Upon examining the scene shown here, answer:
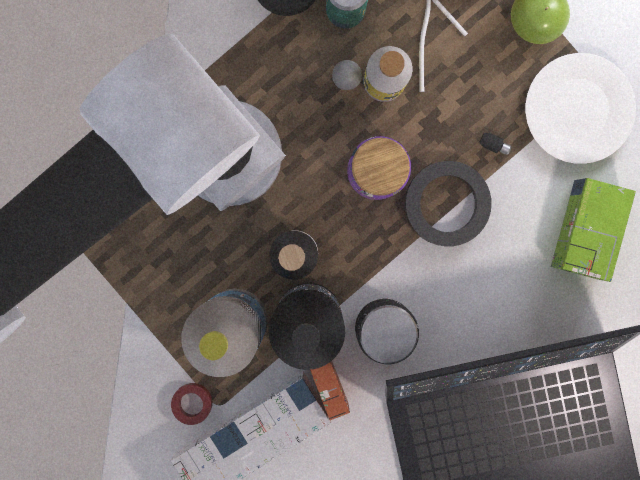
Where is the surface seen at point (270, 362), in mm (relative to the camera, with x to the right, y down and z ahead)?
(-67, 166, 1502)

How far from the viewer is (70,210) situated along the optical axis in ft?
3.23

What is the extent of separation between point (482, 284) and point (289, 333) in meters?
0.38

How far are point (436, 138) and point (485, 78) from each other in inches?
4.12

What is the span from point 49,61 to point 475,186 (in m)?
1.15

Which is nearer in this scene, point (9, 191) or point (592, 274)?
point (592, 274)

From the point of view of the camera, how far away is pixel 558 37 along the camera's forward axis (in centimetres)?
149.6

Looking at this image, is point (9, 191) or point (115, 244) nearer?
point (115, 244)

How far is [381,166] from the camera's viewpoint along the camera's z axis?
138.2 cm

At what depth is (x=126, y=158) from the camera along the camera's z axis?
36.96 inches

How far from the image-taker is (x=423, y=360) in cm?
150.3

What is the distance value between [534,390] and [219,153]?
0.74 metres

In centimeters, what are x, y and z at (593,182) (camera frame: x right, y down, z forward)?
(35.2, -7.4, 142.3)

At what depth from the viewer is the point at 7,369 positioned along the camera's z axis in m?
2.29

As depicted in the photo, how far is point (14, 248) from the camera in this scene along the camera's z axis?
3.358ft

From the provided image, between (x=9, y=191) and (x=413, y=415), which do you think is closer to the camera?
(x=413, y=415)

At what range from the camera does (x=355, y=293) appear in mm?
1501

